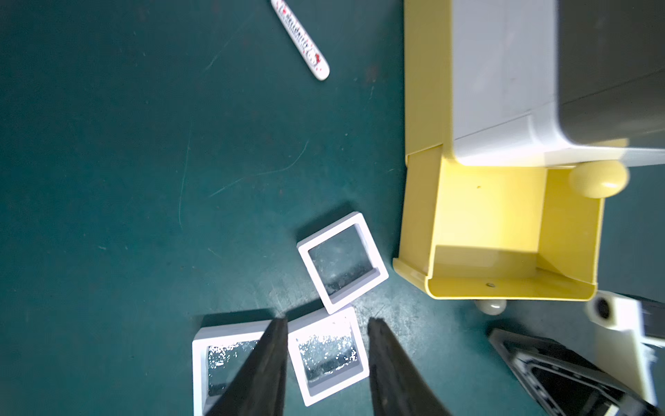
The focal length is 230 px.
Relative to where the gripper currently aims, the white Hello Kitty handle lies two centimetres left and eleven centimetres up.
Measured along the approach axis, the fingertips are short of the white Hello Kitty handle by twenty centimetres.
